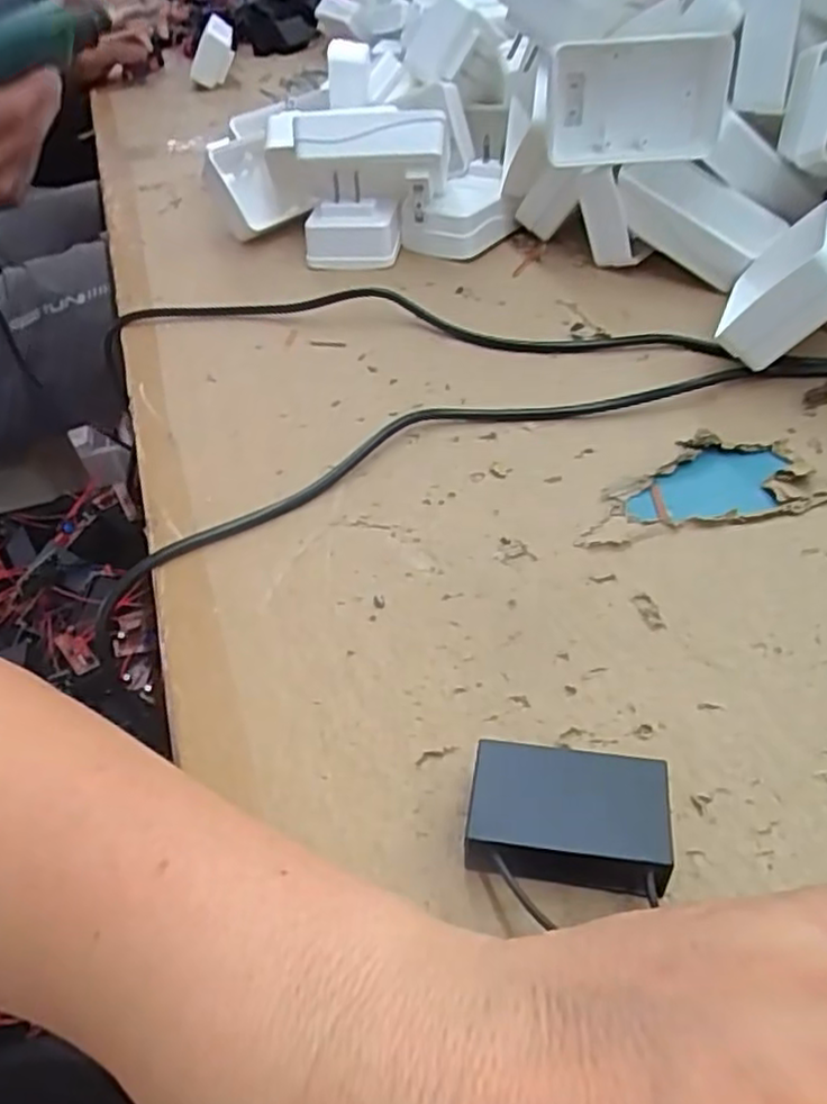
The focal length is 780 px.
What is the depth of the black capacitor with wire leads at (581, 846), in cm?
19.7
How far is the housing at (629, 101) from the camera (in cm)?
40.0
